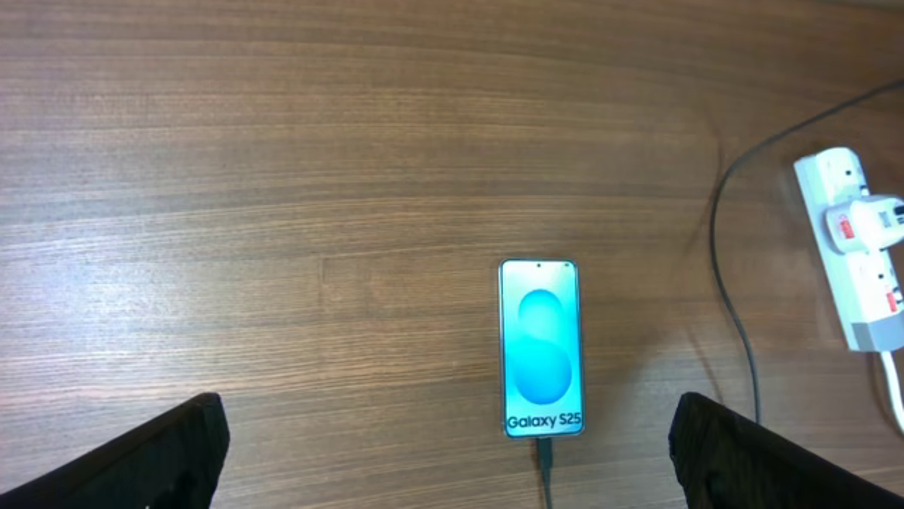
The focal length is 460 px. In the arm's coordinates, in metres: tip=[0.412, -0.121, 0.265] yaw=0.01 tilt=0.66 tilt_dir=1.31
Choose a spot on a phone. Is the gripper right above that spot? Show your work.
Phone: at (541, 365)
Going straight down, the gripper lands at: (379, 357)
Gap right in the picture ~ 0.134 m
Gap up in the picture ~ -0.006 m
Picture right, in the arm's axes = (cos(yaw), sin(yaw)) = (cos(0.01), sin(0.01)) = (1.000, 0.010)
Picture up, in the arm's axes = (-sin(yaw), cos(yaw)) = (-0.010, 1.000)
Move = gap right * picture right + gap up * picture up = 0.134 * (1.000, 0.010) + (-0.006) * (-0.010, 1.000) = (0.134, -0.005) m
New position = tip + move = (0.412, -0.121) + (0.134, -0.005) = (0.546, -0.126) m
Length of the move = sqrt(0.134**2 + (-0.005)**2) = 0.134 m
Lined up (within 0.02 m)? 0.134 >= 0.02, so no
